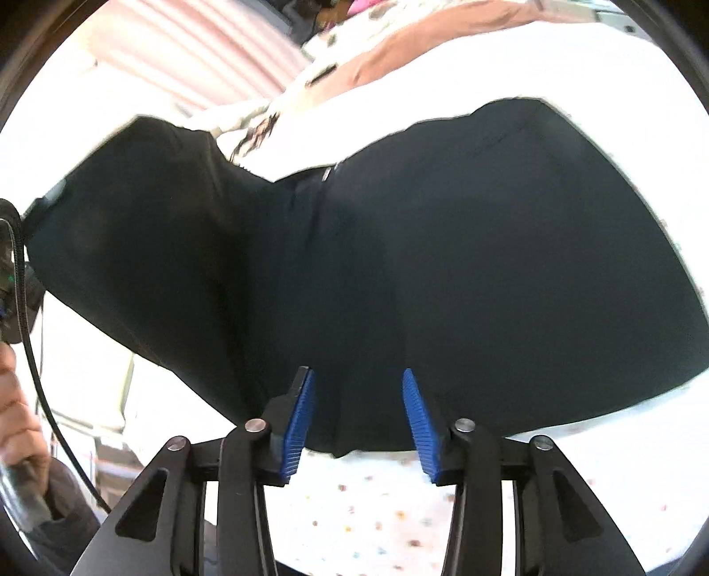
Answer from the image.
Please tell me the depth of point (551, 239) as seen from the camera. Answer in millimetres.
Roughly 148mm.
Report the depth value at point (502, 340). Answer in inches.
Depth: 5.8in.
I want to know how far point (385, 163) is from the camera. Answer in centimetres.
Somewhere near 26.2cm.
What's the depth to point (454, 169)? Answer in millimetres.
Approximately 211mm.
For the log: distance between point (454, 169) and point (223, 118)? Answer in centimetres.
Approximately 118.0cm.
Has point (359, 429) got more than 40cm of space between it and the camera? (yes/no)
no
